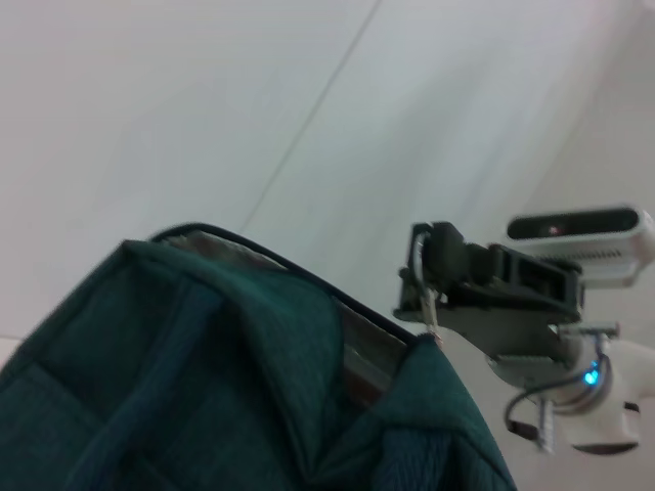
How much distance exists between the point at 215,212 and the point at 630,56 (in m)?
1.406

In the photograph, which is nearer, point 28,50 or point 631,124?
point 28,50

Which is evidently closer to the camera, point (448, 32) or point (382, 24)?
point (382, 24)

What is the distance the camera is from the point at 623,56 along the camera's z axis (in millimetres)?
1625

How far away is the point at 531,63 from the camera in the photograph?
3.765 feet

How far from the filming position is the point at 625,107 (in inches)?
63.45

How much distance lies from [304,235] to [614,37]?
1097 millimetres

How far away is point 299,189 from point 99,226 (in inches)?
10.65

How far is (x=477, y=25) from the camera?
899 millimetres

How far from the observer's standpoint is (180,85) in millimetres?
529

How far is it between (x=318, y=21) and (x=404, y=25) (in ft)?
0.543

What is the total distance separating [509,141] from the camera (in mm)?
1265

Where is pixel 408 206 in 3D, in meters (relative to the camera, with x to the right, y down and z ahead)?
(0.145, -0.069, 1.026)

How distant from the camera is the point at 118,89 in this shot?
1.590ft

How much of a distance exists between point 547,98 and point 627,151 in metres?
0.417

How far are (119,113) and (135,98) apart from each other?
1.8cm

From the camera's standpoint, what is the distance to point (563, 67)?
129.8cm

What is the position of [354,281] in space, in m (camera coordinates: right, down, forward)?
(0.054, 0.054, 1.003)

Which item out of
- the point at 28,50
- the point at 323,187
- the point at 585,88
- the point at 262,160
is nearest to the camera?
the point at 28,50

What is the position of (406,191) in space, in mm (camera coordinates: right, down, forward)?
(137, -90, 991)

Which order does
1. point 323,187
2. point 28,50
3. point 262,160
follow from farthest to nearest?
point 323,187 > point 262,160 > point 28,50

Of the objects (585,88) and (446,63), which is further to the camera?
(585,88)

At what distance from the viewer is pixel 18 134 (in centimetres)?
44.1
